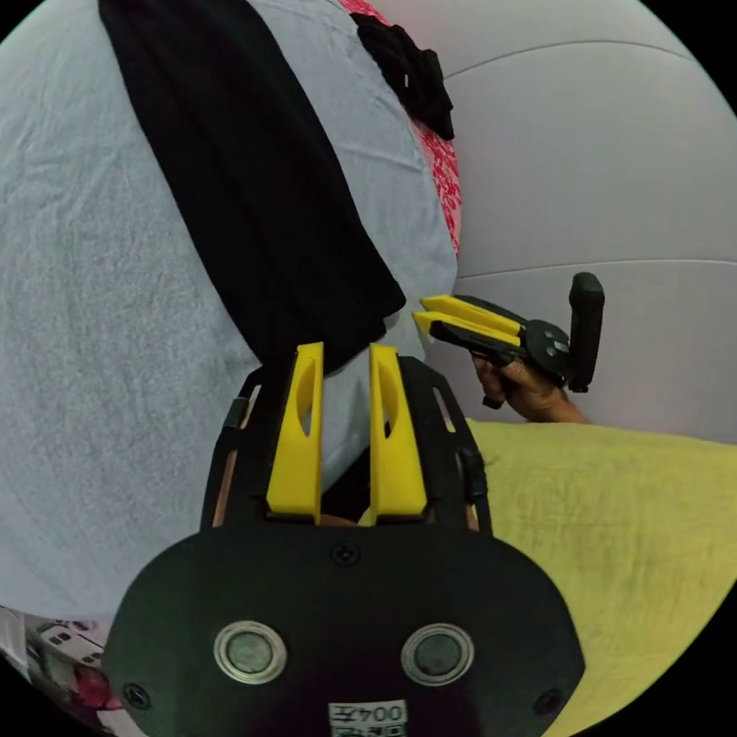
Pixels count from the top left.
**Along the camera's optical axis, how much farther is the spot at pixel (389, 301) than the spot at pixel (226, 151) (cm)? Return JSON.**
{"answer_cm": 15.3}

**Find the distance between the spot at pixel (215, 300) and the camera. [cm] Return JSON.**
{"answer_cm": 17.0}

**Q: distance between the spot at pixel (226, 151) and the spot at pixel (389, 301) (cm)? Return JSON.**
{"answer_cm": 23.8}

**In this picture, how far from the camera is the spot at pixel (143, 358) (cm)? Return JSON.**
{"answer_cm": 13.3}

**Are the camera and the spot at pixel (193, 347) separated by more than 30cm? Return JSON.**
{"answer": false}

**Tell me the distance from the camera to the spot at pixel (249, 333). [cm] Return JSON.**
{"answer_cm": 19.1}

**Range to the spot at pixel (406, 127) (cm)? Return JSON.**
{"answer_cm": 36.0}

